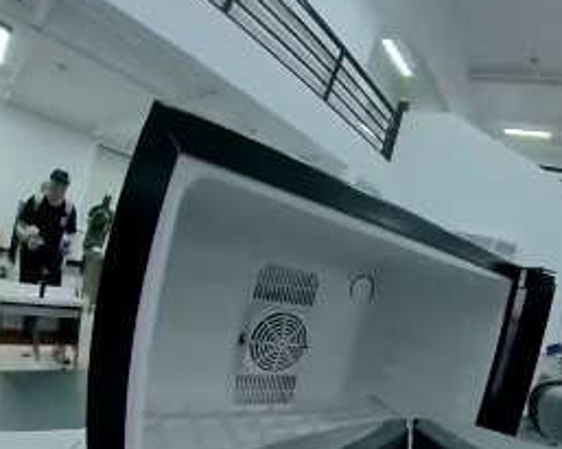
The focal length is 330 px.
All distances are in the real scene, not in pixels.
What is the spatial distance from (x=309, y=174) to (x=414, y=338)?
34.0cm

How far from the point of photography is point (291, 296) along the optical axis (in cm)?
44.6

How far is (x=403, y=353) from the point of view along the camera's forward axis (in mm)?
443

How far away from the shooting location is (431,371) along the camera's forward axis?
39.1 cm

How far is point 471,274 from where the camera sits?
1.174ft

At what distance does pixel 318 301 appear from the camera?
1.516 feet

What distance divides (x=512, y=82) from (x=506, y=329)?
6.017 meters

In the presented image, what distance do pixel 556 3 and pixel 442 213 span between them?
126.64 inches

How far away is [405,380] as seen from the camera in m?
0.427

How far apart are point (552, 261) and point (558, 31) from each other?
3.294 m

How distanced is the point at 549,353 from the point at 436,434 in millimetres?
3624

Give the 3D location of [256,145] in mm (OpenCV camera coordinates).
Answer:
(-15, -45, 199)

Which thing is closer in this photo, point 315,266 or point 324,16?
point 315,266

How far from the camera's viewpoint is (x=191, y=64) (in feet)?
9.040

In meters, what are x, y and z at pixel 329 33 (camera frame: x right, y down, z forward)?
(0.419, -2.156, 3.543)

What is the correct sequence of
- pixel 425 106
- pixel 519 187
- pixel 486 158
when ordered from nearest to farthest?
pixel 519 187, pixel 486 158, pixel 425 106

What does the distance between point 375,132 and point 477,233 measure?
6.478ft

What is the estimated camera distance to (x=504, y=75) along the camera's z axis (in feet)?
14.785

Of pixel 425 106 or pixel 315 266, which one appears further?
pixel 425 106

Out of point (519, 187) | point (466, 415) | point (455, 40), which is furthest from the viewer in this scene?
point (455, 40)

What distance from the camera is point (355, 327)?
489mm

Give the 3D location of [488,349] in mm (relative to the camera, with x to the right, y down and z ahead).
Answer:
(245, 154, 328)
